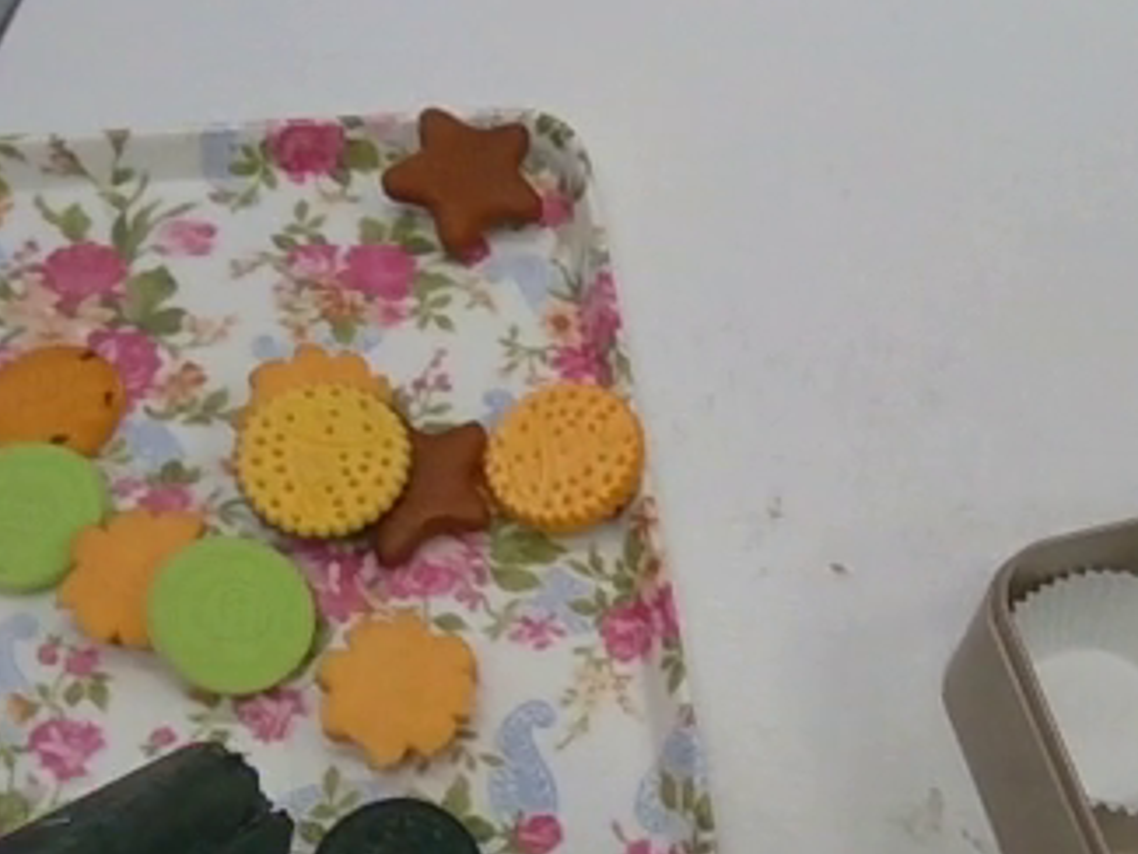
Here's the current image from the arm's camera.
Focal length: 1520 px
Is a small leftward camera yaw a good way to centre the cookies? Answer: Yes
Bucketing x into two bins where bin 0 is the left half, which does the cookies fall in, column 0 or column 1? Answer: Column 0
